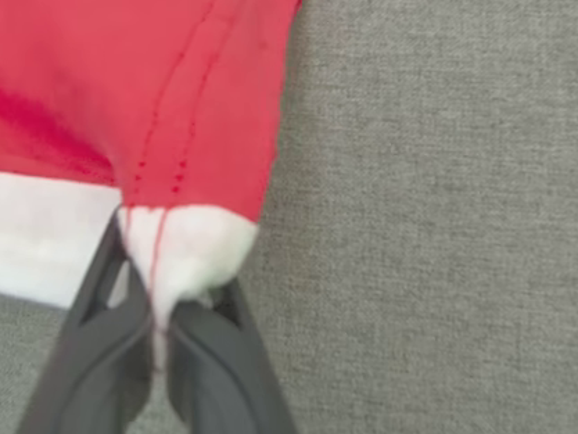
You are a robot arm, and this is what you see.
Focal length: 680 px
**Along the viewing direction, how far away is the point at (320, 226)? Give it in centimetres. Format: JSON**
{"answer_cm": 18.0}

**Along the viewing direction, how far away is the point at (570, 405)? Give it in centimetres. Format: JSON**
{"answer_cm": 17.1}

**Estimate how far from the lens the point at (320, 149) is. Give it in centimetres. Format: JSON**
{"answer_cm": 18.4}

